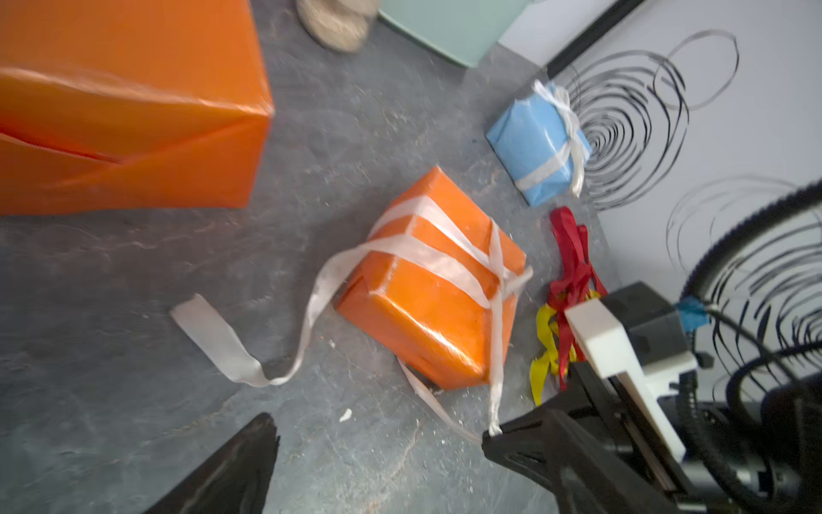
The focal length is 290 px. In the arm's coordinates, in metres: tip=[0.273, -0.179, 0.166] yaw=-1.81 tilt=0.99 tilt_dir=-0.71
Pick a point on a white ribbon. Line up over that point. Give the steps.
White ribbon: at (212, 334)
Spot straight below the gripper: (289, 398)
Error right in the picture ≈ -0.057 m
Error up in the picture ≈ 0.041 m
Picture right, in the arm's axes = (cos(yaw), sin(yaw)) = (cos(-1.81), sin(-1.81)) = (-0.237, -0.972)
Picture up, in the arm's axes = (-sin(yaw), cos(yaw)) = (0.972, -0.237)
Move = error right × picture right + error up × picture up = -0.057 × (-0.237, -0.972) + 0.041 × (0.972, -0.237) = (0.053, 0.046) m
Target = tip + move = (0.273, -0.179) + (0.053, 0.046) = (0.326, -0.133) m
Distance to move = √(0.053² + 0.046²) = 0.070 m
Lined up before the move (within 0.02 m)? 0.070 ≥ 0.02, so no
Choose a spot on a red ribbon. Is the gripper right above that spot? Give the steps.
Red ribbon: at (569, 290)
Spot straight below the gripper: (289, 398)
Error right in the picture ≈ 0.396 m
Error up in the picture ≈ 0.135 m
Picture right, in the arm's axes = (cos(yaw), sin(yaw)) = (cos(-1.81), sin(-1.81)) = (-0.237, -0.972)
Picture up, in the arm's axes = (-sin(yaw), cos(yaw)) = (0.972, -0.237)
Move = error right × picture right + error up × picture up = 0.396 × (-0.237, -0.972) + 0.135 × (0.972, -0.237) = (0.037, -0.417) m
Target = tip + move = (0.273, -0.179) + (0.037, -0.417) = (0.310, -0.596) m
Distance to move = √(0.037² + (-0.417)²) = 0.419 m
Lined up (within 0.02 m)? 0.419 ≥ 0.02, so no
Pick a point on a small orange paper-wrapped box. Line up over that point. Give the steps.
Small orange paper-wrapped box: at (138, 108)
Spot straight below the gripper: (289, 398)
Error right in the picture ≈ -0.104 m
Error up in the picture ≈ 0.115 m
Picture right, in the arm's axes = (cos(yaw), sin(yaw)) = (cos(-1.81), sin(-1.81)) = (-0.237, -0.972)
Picture up, in the arm's axes = (-sin(yaw), cos(yaw)) = (0.972, -0.237)
Move = error right × picture right + error up × picture up = -0.104 × (-0.237, -0.972) + 0.115 × (0.972, -0.237) = (0.136, 0.074) m
Target = tip + move = (0.273, -0.179) + (0.136, 0.074) = (0.409, -0.105) m
Distance to move = √(0.136² + 0.074²) = 0.155 m
Lined up before the move (within 0.02 m)? 0.155 ≥ 0.02, so no
